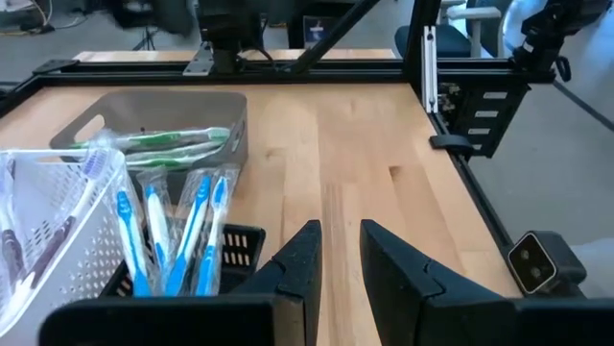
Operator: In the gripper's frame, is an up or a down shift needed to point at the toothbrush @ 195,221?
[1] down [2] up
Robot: 1
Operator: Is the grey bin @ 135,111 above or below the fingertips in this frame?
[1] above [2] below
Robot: 1
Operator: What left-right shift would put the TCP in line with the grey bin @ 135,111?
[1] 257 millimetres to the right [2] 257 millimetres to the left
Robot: 2
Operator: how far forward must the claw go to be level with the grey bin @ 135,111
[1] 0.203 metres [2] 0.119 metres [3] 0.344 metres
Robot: 3
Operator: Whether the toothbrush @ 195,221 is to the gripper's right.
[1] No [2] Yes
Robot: 1
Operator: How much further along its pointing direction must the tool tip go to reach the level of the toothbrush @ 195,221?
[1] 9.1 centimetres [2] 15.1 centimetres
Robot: 2
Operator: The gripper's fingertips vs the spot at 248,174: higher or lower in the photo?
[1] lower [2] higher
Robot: 1
